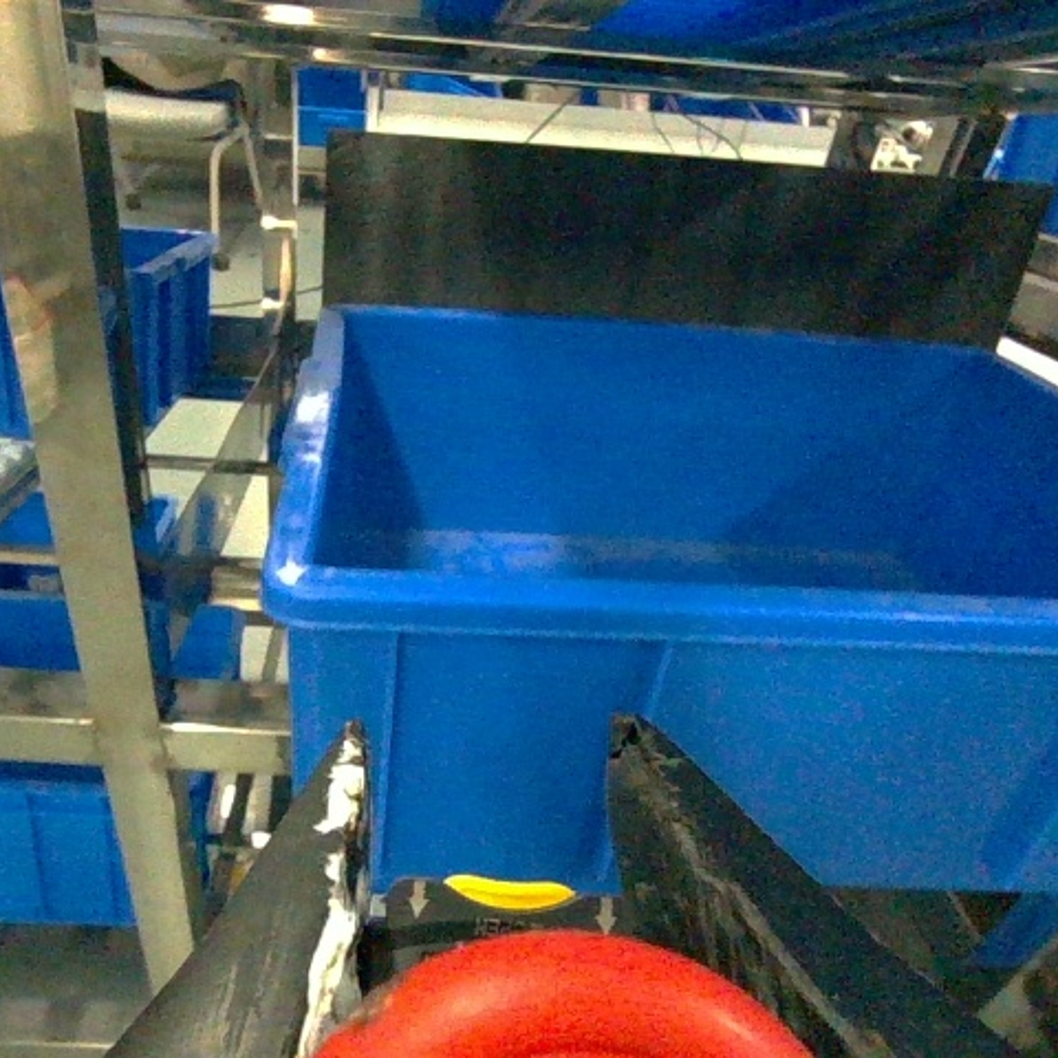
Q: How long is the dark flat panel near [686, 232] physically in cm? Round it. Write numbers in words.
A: forty-seven centimetres
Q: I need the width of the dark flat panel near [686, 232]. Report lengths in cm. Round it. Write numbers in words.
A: ten centimetres
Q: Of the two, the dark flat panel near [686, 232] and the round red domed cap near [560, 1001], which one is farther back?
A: the dark flat panel
